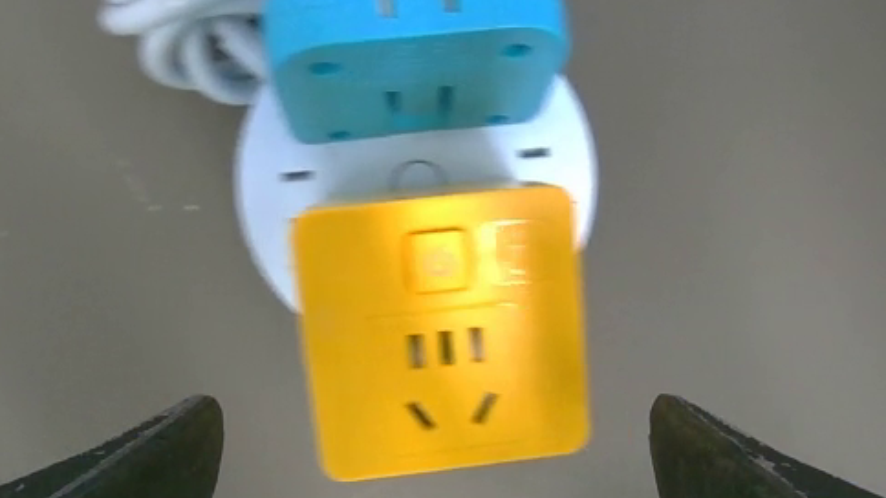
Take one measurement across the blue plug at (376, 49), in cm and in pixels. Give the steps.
True span ≈ 6.1 cm
Endpoints: (269, 60), (568, 30)
Span in pixels = √((568 − 269)² + (60 − 30)²) = 301 px
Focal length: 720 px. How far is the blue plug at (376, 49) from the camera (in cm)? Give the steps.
Depth = focal length × true span ÷ span in pixels = 720 × 6.1 ÷ 301 = 14.6 cm
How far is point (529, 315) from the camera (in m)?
0.15
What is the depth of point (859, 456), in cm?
25.3
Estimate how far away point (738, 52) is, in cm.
23.0
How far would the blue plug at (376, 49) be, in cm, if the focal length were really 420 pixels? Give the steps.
Depth = focal length × true span ÷ span in pixels = 420 × 6.1 ÷ 301 = 8.5 cm
